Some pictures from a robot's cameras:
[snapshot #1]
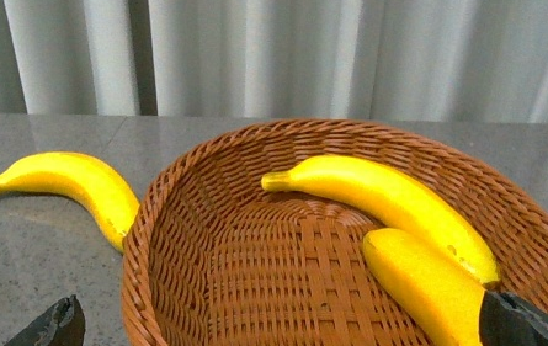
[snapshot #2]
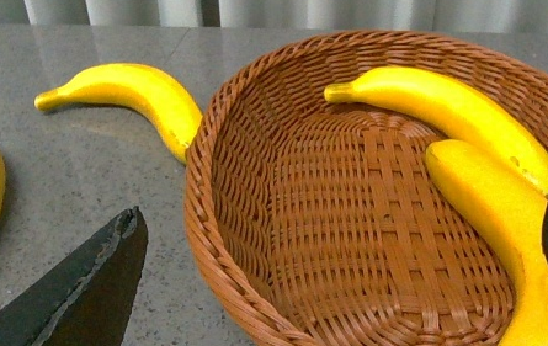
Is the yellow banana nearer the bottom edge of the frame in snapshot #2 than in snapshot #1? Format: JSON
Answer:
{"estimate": "no"}
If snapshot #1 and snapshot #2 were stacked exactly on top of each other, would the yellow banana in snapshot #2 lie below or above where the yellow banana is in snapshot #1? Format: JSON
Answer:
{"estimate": "above"}
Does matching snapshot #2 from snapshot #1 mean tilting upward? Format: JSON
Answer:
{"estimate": "no"}
